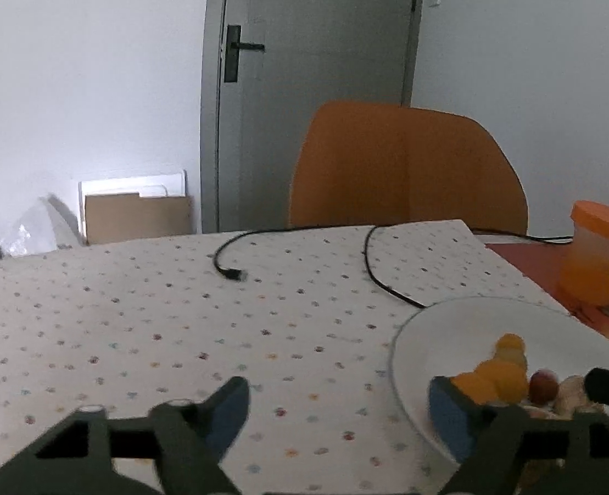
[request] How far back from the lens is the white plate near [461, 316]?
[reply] Roughly 30.3 centimeters.
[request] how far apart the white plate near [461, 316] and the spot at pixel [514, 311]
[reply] Roughly 5.3 centimeters.
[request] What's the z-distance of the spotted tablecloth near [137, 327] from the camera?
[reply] Roughly 32.2 centimeters.
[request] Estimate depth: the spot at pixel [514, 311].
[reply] Roughly 31.0 centimeters.
